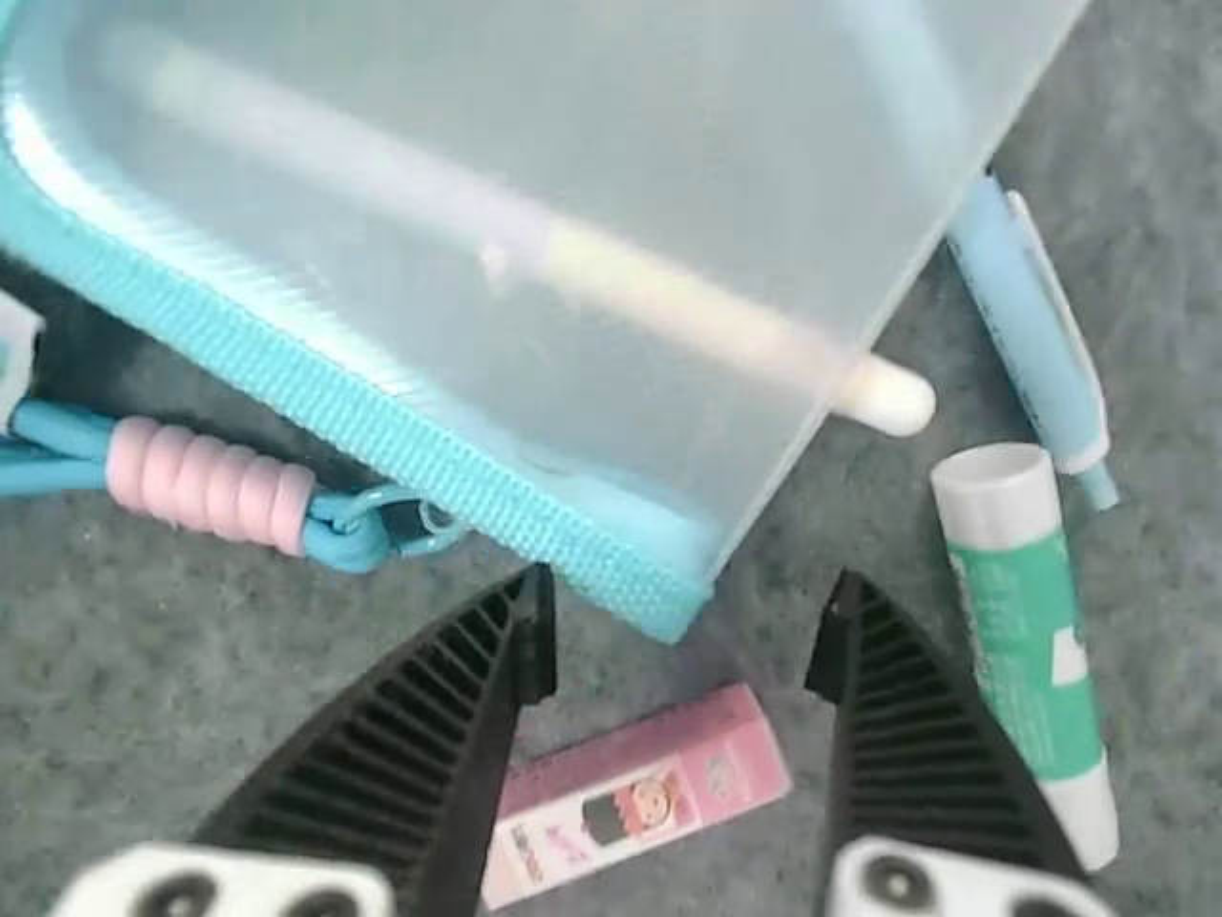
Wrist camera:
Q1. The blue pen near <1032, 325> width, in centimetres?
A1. About 1.4 cm across.

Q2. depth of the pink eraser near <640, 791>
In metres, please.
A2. It's 0.152 m away.

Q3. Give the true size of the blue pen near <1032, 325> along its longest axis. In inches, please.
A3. Somewhere around 2.7 in.

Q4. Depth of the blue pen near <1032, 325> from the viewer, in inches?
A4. It's roughly 6.2 in from the lens.

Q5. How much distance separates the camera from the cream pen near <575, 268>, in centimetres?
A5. The cream pen near <575, 268> sits about 14.5 cm away.

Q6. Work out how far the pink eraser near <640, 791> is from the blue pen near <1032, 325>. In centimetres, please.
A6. Straight line: 10.9 cm.

